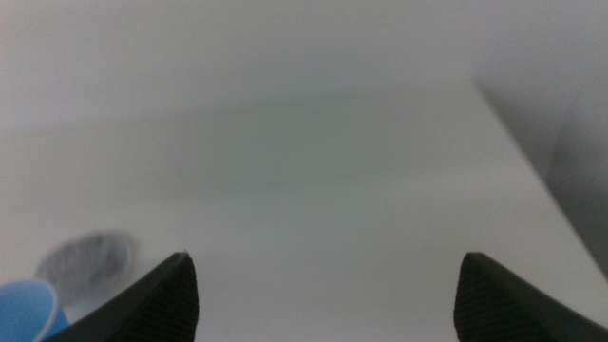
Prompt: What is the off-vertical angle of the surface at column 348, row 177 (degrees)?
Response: 90

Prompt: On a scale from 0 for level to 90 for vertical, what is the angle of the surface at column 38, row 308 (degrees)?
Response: 66

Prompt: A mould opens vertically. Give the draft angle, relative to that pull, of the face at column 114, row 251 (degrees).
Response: 83

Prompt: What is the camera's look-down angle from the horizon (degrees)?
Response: 37

